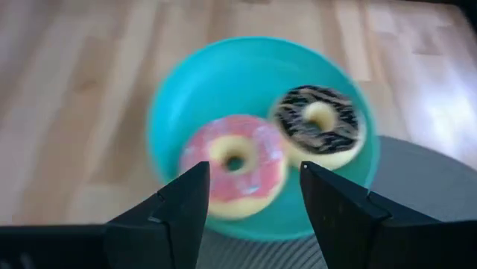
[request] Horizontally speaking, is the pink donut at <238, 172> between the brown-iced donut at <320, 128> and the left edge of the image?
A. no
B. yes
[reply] B. yes
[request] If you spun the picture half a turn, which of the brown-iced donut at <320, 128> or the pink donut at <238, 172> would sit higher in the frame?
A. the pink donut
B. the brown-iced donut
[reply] A. the pink donut
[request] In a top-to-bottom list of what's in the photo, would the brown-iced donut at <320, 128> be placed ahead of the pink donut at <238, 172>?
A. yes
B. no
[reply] A. yes
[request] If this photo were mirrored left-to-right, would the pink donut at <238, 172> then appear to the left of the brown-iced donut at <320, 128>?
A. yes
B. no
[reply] B. no
